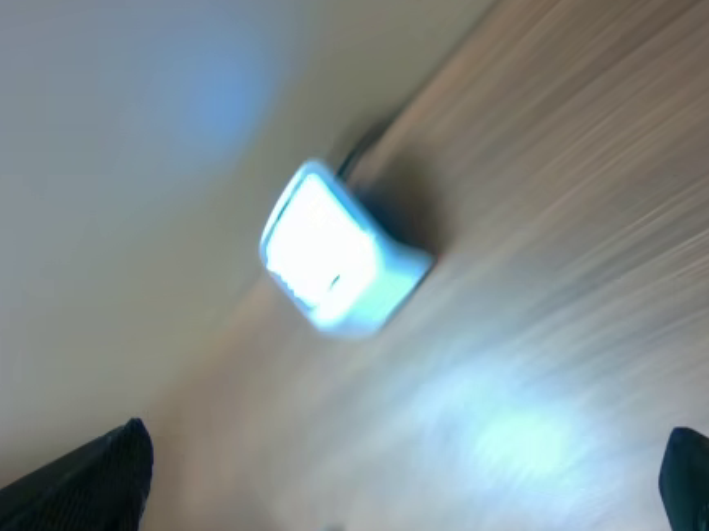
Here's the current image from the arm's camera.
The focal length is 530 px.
| the white barcode scanner real width | 14.2 cm |
